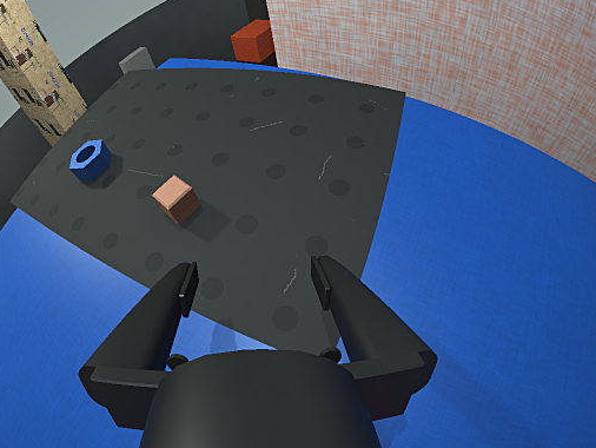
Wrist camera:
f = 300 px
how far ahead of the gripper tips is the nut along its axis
About 14 cm

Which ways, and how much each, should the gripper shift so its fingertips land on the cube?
Left: 5 cm, up: 2 cm and forward: 7 cm

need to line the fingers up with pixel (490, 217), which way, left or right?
Right

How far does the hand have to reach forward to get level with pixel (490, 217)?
About 3 cm

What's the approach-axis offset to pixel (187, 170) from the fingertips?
About 12 cm

